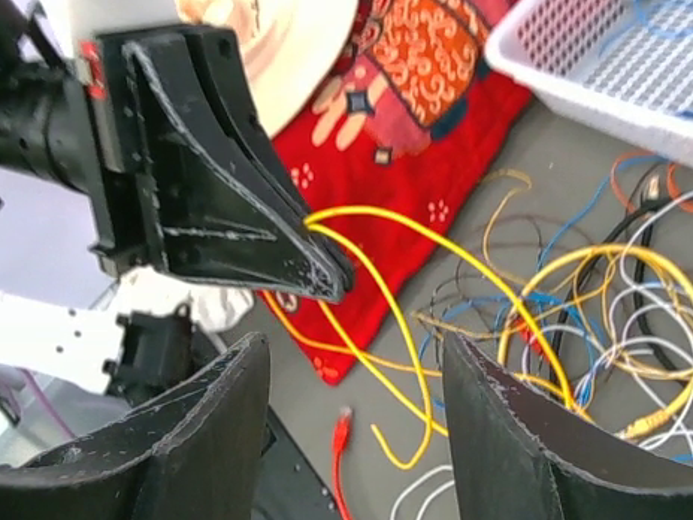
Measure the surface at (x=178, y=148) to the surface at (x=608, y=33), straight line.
It comes to 55.0 cm.

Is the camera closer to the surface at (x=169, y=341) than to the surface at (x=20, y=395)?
yes

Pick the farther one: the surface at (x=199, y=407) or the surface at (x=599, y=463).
The surface at (x=199, y=407) is the farther one.

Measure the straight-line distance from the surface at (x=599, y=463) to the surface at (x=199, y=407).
They're about 6.0 cm apart.

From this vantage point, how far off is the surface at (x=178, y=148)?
It's 23.9 cm away.

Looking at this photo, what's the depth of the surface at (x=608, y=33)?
Somewhere near 61.4 cm.

